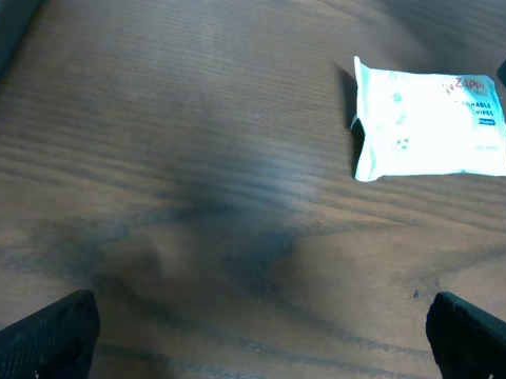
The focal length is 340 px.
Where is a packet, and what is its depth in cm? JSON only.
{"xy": [430, 116], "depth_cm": 20.9}
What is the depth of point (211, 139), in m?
0.21
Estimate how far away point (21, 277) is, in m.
0.16
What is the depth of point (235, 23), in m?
0.26
